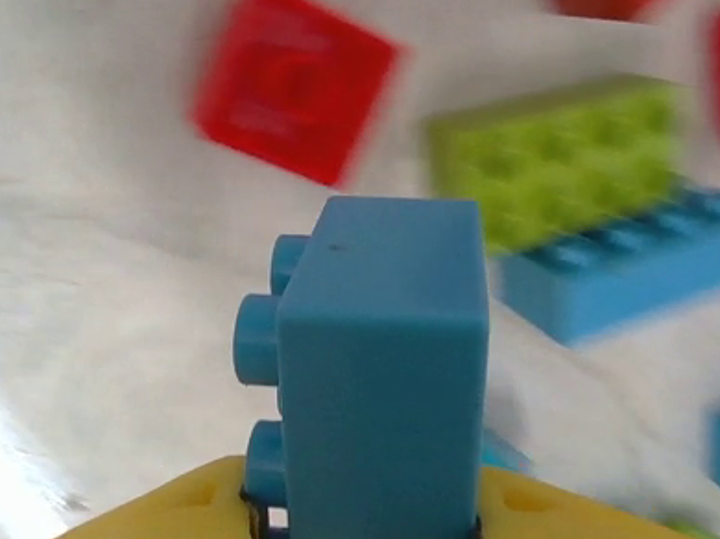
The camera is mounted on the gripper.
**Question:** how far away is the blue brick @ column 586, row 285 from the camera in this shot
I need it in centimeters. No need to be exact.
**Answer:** 17 cm

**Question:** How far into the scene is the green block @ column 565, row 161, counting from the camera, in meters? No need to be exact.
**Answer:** 0.17 m

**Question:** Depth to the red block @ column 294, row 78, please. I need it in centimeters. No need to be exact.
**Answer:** 14 cm

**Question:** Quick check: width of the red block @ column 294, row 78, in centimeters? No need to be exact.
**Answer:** 3 cm

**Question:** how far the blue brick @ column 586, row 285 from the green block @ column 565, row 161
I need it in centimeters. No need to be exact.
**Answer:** 3 cm

